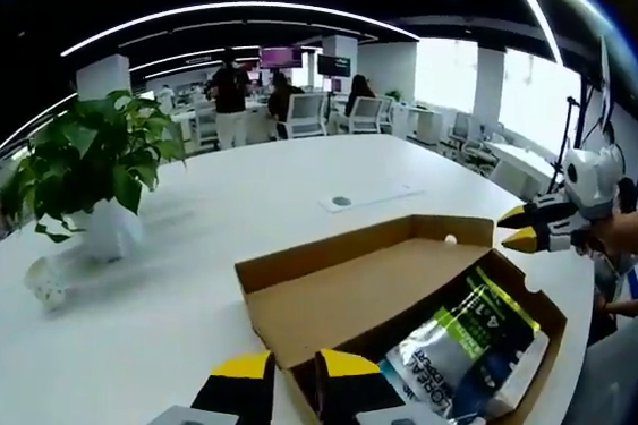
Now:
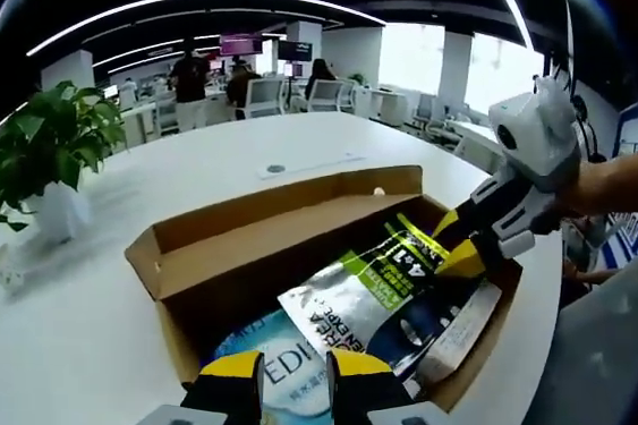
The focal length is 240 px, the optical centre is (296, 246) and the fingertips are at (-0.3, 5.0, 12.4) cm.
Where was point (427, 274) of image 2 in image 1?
[500, 325]
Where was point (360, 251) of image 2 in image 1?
[451, 307]
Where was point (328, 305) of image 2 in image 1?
[426, 357]
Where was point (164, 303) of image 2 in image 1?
[290, 370]
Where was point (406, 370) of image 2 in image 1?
[480, 409]
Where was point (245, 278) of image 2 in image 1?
[358, 333]
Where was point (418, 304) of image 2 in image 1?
[494, 352]
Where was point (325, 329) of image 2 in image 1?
[425, 378]
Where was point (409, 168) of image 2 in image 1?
[482, 221]
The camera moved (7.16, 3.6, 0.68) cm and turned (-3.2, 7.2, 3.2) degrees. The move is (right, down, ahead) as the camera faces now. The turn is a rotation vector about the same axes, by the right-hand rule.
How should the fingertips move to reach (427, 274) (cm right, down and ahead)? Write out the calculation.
Match in image 1: (500, 325)
Lens distortion: too large to triangulate
Depth by eye ~ 19.1 cm
Right of the camera ~ 11.7 cm
Down from the camera ~ 2.6 cm
From the fingertips = (right, down, depth) - fingertips = (11.7, 2.6, 19.1) - (-0.3, 5.0, 12.4) = (12.0, -2.4, 6.7) cm
Is that point where the fingertips would close? no
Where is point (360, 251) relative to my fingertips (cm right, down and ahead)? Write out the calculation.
Match in image 1: (451, 307)
Lens distortion: too large to triangulate
Depth by eye ~ 21.6 cm
Right of the camera = (x - centre x) * depth / focal length = (360 - 296) * 21.6 / 240 = 5.8 cm
Down from the camera = (y - centre y) * depth / focal length = (251 - 246) * 21.6 / 240 = 0.5 cm
From the fingertips = (right, down, depth) - fingertips = (5.8, 0.5, 21.6) - (-0.3, 5.0, 12.4) = (6.1, -4.5, 9.2) cm
Is that point where the fingertips would close? no
